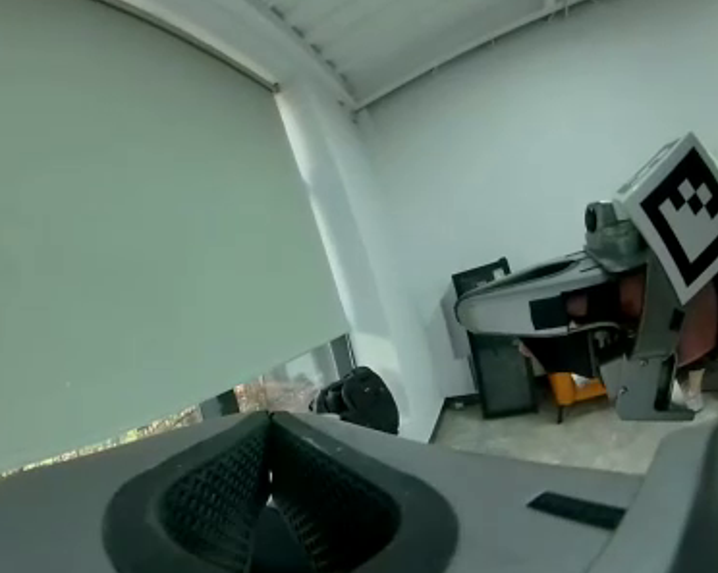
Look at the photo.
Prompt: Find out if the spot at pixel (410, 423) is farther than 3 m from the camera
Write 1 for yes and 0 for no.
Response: 0

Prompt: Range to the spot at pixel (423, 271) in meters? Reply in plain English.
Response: Close to 2.81 m.

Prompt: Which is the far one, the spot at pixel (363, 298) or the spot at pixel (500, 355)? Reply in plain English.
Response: The spot at pixel (500, 355), by depth.

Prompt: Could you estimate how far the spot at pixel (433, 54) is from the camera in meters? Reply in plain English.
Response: About 2.41 m from the camera.

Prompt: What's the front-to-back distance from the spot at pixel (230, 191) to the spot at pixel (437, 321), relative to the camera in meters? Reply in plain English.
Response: by 1.62 m

